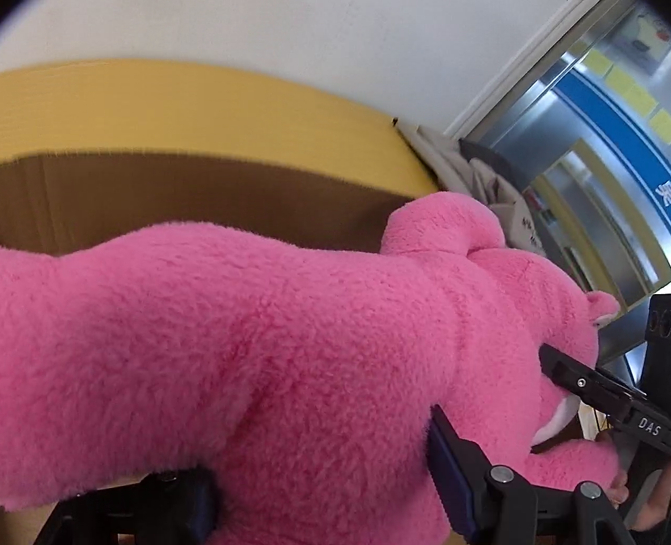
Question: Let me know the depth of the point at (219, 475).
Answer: 71 mm

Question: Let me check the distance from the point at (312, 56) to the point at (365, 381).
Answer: 638 mm

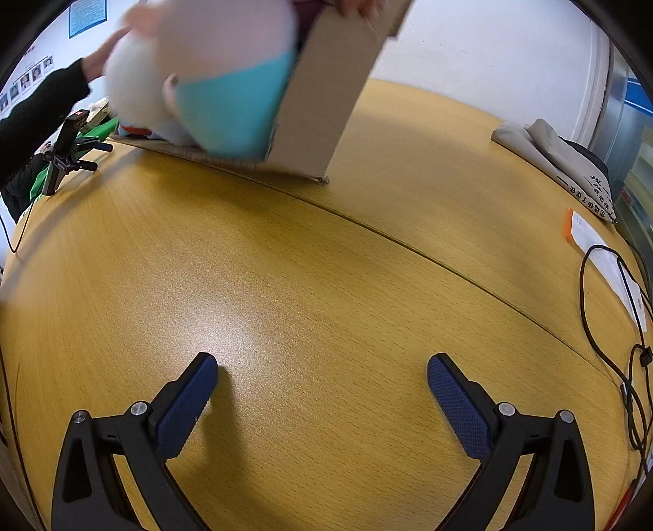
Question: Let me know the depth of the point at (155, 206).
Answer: 198 mm

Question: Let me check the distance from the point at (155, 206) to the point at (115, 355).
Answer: 149 mm

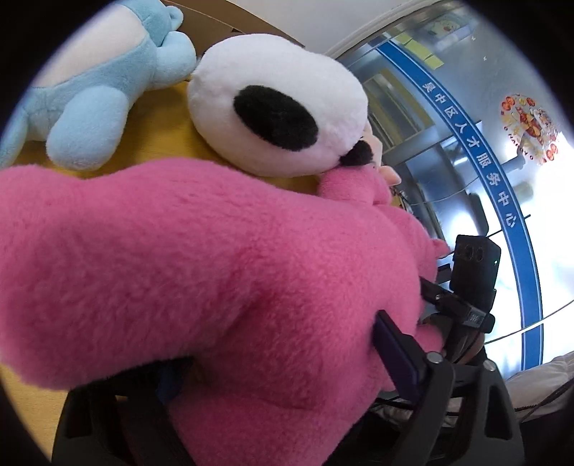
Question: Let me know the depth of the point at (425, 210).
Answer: 725 mm

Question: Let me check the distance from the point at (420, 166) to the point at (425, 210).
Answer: 180 mm

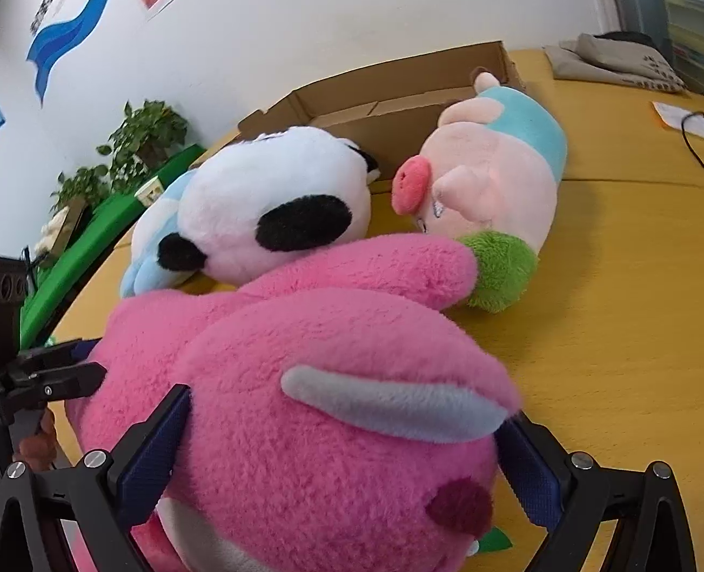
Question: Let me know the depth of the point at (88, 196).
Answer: 1687 mm

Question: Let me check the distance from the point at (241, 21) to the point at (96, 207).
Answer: 1578 mm

